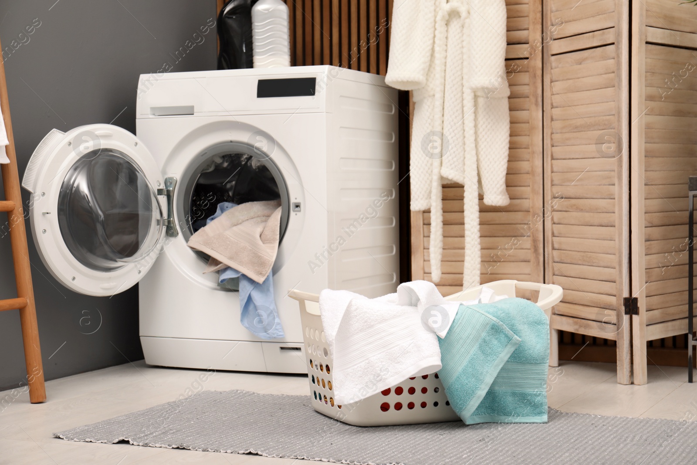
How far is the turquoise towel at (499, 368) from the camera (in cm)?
168.4
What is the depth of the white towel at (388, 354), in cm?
161.8
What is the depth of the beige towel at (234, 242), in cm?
236.9
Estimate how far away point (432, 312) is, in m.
1.664
